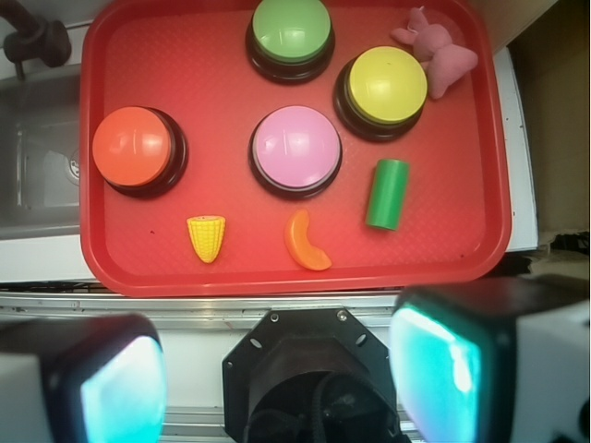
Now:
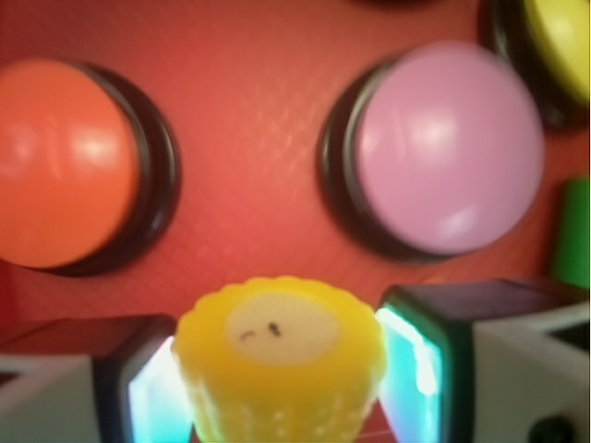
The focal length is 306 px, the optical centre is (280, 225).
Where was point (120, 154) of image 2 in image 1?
[161, 145]
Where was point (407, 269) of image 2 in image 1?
[290, 207]
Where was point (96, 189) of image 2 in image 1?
[151, 158]
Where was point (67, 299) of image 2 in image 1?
[129, 213]
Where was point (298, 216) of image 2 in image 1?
[238, 179]
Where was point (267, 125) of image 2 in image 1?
[226, 137]
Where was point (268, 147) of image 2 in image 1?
[226, 147]
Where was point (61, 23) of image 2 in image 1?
[134, 86]
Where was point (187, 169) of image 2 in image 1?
[189, 156]
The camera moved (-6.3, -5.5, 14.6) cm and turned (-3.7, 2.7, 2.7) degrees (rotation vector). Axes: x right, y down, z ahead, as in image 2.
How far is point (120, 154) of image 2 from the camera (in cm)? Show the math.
Match in image 1: (161, 145)
Lens distortion: small
Without the rotation = (161, 145) rotated by (3.7, -2.7, -2.7) degrees = (137, 128)
Parallax in y = 128 - 154 = -26 px
Pixels from centre = 128 - 225 = -97 px
Depth = (focal length × move down - pixels from centre × move ahead) / parallax = (306 × (-5.5) - (-97) × 14.6) / (-26) = (-1683 - (-1416.2)) / (-26) = -266.8 / (-26) = 10.3 cm
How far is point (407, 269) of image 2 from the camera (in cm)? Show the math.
Match in image 1: (290, 207)
Lens distortion: small
Without the rotation = (290, 207) rotated by (3.7, -2.7, -2.7) degrees = (274, 187)
Parallax in x = 274 - 407 = -133 px
Pixels from centre = 274 - 280 = -6 px
Depth = (focal length × move right - pixels from centre × move ahead) / parallax = (306 × (-6.3) - (-6) × 14.6) / (-133) = (-1927.8 - (-87.6)) / (-133) = -1840.2 / (-133) = 13.8 cm
